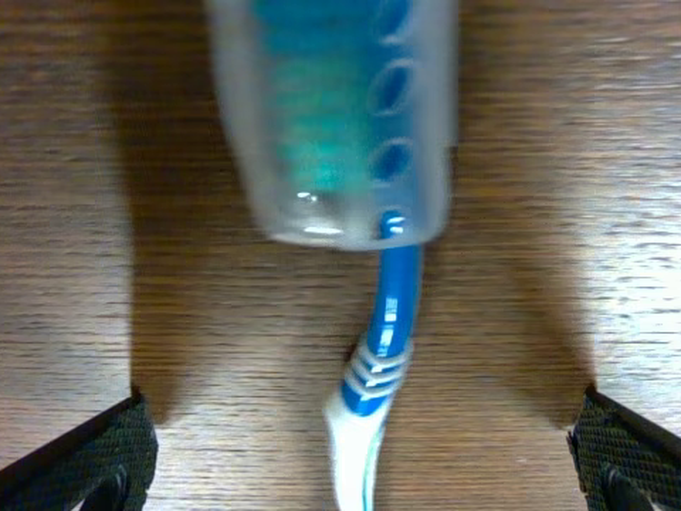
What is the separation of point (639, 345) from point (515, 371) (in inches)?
0.92

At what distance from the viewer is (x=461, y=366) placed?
0.289 feet

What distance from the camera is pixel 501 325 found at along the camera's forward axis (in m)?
0.08

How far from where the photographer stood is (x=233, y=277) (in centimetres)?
7.9

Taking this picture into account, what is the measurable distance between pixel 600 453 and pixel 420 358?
0.124ft

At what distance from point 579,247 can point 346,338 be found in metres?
0.04

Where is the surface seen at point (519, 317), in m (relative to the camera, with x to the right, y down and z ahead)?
(0.032, 0.011, 0.080)

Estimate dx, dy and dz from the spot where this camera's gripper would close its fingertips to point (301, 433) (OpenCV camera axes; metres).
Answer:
(-0.013, 0.005, 0.007)

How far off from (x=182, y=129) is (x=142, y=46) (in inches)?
0.44

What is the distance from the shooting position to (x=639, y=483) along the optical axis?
71mm

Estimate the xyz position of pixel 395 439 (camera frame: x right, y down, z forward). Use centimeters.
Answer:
(1.2, 4.1, 10.1)

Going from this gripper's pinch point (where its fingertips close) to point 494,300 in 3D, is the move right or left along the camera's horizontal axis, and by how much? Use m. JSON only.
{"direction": "right", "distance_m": 0.022}

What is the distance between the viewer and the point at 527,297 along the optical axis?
78 mm

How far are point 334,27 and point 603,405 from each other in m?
0.08

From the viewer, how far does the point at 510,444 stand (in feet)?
0.33

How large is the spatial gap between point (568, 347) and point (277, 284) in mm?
55

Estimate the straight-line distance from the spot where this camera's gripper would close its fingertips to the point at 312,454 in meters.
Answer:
0.02

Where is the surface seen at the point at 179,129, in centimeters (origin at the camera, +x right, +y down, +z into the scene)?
(-2.2, -1.7, 6.5)

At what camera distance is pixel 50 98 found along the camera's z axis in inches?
2.50

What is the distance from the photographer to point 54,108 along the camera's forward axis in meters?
0.06

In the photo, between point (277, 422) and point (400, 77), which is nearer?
point (400, 77)

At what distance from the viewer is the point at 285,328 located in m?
0.09

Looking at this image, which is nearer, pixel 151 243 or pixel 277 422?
pixel 151 243

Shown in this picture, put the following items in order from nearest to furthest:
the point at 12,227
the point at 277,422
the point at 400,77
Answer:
the point at 400,77
the point at 12,227
the point at 277,422

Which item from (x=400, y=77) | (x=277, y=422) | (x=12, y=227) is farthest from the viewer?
(x=277, y=422)

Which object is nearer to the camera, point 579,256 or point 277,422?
point 579,256
